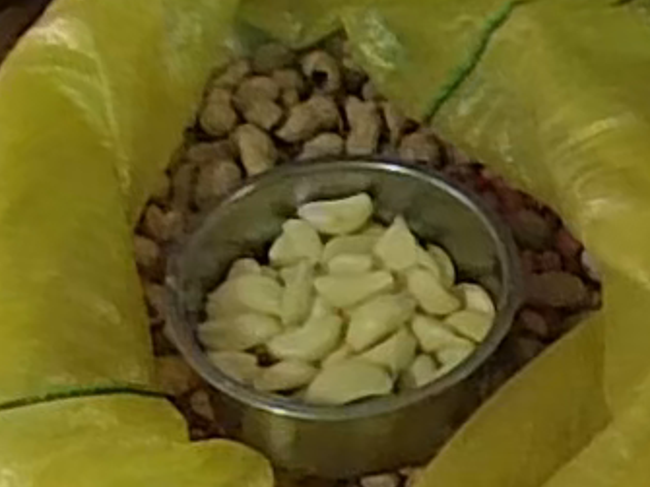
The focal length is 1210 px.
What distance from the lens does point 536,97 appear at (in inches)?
19.27

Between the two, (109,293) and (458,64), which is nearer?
(109,293)

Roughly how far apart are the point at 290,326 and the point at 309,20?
0.606 ft

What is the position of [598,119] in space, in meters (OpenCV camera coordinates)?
(0.105, -0.048, 0.457)

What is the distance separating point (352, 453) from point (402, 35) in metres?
0.200

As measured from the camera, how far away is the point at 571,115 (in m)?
0.469

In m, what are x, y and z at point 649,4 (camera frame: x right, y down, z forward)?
(0.136, -0.101, 0.500)

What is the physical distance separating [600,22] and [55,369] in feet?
0.847

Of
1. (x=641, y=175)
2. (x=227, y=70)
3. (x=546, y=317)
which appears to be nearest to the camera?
(x=641, y=175)

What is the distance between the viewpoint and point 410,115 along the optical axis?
55.1 centimetres

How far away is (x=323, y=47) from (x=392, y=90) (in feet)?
0.165

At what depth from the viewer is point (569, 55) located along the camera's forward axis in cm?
48.2

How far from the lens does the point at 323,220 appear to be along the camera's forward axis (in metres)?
0.489

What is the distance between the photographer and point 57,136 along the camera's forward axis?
0.481m

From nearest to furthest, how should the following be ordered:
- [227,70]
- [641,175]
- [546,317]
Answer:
[641,175] → [546,317] → [227,70]

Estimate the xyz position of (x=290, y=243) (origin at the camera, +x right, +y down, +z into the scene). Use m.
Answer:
(-0.014, 0.000, 0.491)

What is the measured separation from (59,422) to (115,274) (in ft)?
0.244

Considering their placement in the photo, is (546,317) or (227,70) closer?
(546,317)

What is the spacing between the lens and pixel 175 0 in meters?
0.517

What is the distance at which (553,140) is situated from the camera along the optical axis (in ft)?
1.553

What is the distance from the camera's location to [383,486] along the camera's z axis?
454 mm

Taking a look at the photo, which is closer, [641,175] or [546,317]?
[641,175]

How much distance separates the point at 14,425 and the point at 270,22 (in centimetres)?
28.1
